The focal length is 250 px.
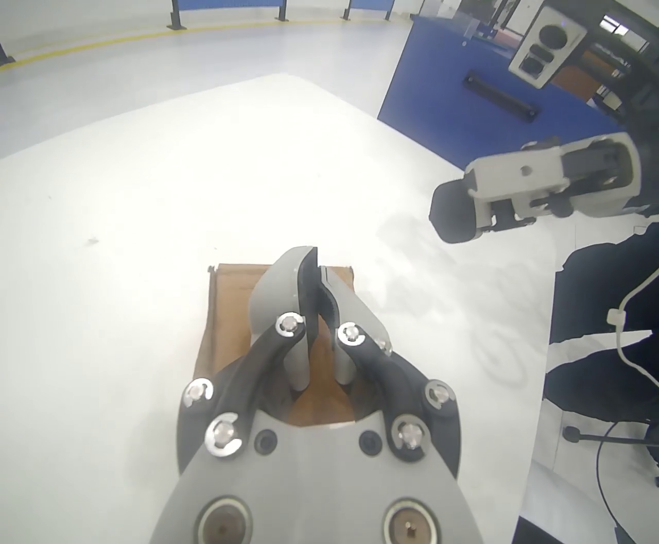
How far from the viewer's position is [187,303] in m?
0.203

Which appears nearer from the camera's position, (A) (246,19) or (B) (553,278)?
(B) (553,278)

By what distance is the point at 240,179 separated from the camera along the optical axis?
0.974ft

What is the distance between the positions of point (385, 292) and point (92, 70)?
2657 mm

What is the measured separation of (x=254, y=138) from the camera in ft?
1.134

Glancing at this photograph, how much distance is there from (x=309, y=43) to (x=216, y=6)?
101.3 centimetres

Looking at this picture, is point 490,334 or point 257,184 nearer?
point 490,334

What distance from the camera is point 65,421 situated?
0.144 metres

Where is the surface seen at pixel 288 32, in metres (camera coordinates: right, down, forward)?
(-0.371, -2.810, 2.737)

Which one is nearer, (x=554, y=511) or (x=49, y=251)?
(x=49, y=251)

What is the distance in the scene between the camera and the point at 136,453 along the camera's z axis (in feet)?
0.477

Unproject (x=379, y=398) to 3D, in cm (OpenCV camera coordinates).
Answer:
(1.7, 3.7, 7.1)

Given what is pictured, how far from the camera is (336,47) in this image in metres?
2.757

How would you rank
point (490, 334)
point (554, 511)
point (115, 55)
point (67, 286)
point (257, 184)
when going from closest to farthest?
point (67, 286), point (490, 334), point (257, 184), point (554, 511), point (115, 55)

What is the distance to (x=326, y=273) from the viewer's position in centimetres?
11.7

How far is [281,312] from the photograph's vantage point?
0.100m

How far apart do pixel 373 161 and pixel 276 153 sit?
5.81 inches

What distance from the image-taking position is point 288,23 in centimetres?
291.3

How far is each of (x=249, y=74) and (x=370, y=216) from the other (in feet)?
7.776

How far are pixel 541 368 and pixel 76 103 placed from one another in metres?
2.392

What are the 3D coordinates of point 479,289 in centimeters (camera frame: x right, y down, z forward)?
(18.5, 2.0, 28.2)

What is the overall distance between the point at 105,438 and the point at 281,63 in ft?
9.612

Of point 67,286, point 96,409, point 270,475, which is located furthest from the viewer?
point 67,286
